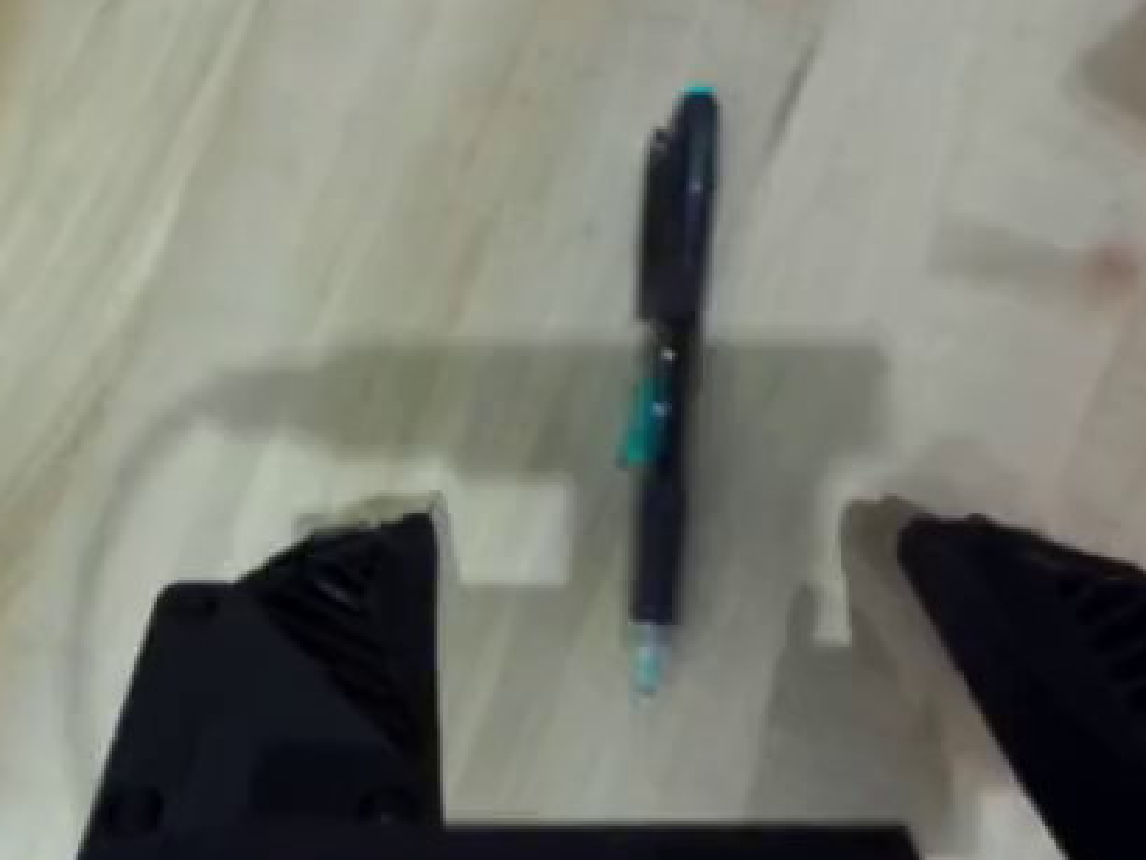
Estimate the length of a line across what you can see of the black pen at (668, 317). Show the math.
True size ≈ 14.5 cm
Edges: (637, 690), (688, 92)
Size in pixels = sqrt((688 - 637)^2 + (690 - 92)^2) = 600 px
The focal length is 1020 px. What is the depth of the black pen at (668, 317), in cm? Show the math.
Distance from the camera = focal length * true size / size in pixels = 1020 * 14.5 / 600 = 24.6 cm
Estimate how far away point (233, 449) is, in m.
0.266
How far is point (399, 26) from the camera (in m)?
0.265
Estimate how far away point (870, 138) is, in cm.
24.9
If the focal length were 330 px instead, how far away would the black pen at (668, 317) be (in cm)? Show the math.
Distance from the camera = focal length * true size / size in pixels = 330 * 14.5 / 600 = 8.0 cm
